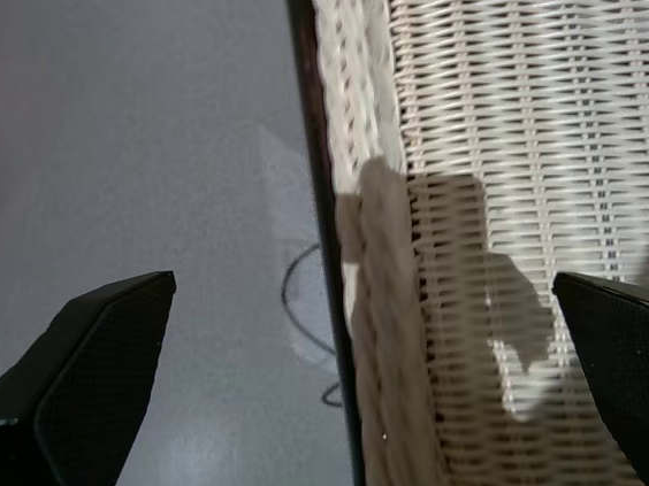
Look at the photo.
**Question:** the depth at the surface at (9, 85)? [centimetres] Just the number.
**Answer:** 70.1

**Question:** Depth-wise, the surface at (325, 417) or the surface at (113, 300): which comes first?
**Answer:** surface at (113, 300)

**Question:** Let me know the depth of the surface at (616, 86). [centimetres] Just the number.
**Answer:** 20.3

